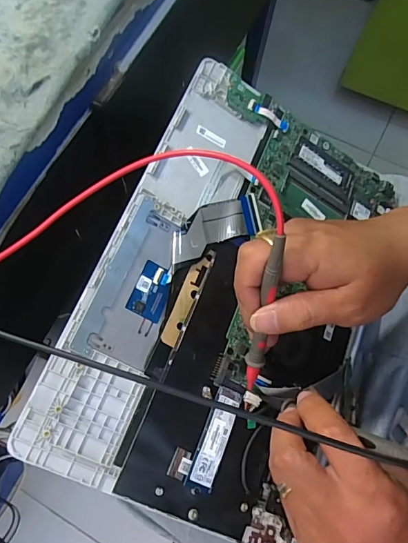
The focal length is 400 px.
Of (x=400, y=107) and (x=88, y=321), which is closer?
(x=88, y=321)

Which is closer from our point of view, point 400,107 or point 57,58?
point 57,58

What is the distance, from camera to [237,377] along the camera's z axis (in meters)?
0.320

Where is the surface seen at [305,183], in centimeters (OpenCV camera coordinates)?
(9.0, -7.9, 38.2)

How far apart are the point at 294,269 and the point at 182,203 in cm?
11.9

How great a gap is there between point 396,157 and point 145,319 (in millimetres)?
1139

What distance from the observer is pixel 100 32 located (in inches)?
10.72

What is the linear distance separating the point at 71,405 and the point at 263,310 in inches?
5.67

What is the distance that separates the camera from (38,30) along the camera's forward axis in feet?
0.872

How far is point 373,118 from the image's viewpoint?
124.2 cm

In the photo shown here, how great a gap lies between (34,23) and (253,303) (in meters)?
0.237

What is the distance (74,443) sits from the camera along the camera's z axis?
26.3 centimetres

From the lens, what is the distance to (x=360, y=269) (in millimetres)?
249

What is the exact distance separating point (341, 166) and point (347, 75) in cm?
90.7

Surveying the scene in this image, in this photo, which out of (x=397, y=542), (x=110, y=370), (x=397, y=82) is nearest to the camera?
(x=110, y=370)

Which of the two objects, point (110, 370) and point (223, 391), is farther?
point (223, 391)

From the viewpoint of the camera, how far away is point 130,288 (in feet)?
0.981

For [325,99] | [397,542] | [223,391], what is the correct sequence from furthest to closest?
1. [325,99]
2. [223,391]
3. [397,542]

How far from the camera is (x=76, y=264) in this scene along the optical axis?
447mm

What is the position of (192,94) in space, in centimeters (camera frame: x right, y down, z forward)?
(-1.1, -14.9, 34.9)

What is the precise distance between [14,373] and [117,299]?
7.06 inches

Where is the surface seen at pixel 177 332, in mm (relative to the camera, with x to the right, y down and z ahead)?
(-21, 47, 307)

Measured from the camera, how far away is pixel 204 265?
12.86 inches
